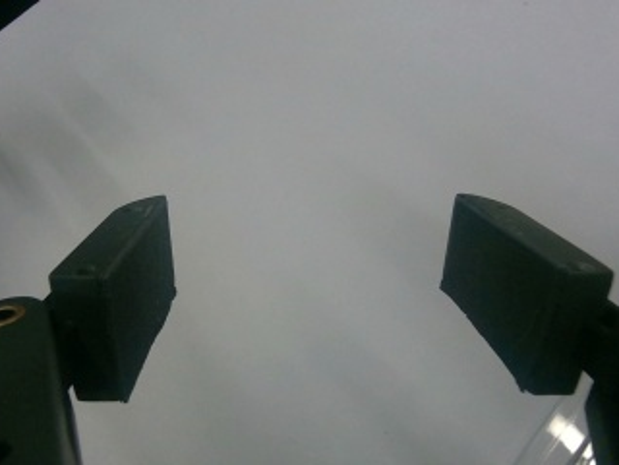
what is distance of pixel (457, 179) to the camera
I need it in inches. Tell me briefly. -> 9.3 inches from the camera.
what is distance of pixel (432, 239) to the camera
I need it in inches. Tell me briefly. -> 8.7 inches from the camera.
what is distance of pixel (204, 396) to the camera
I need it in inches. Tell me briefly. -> 8.2 inches from the camera.
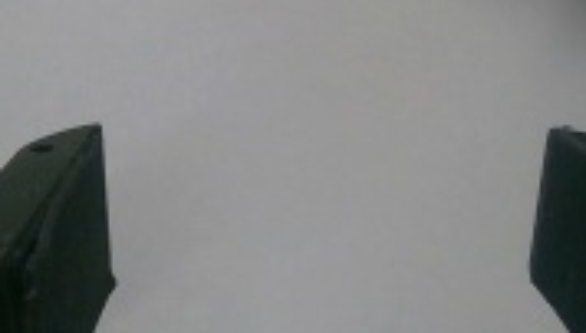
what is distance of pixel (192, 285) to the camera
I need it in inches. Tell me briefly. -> 7.4 inches from the camera.
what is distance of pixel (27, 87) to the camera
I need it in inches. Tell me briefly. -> 7.8 inches from the camera.
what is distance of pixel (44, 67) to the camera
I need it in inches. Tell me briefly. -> 8.0 inches from the camera.
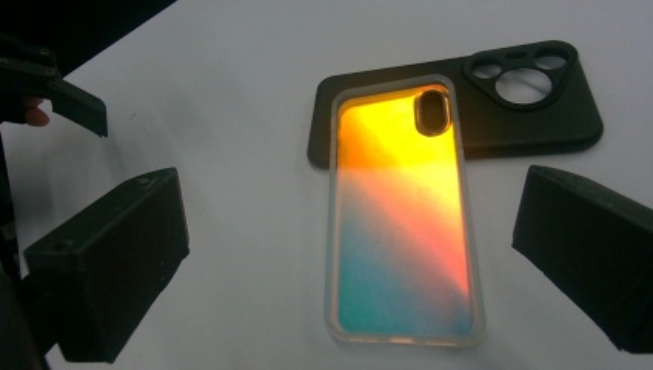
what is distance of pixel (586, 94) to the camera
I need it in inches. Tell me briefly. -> 7.2 inches from the camera.
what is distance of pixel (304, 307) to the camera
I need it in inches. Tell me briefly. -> 7.0 inches from the camera.
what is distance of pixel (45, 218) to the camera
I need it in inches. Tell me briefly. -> 11.0 inches from the camera.
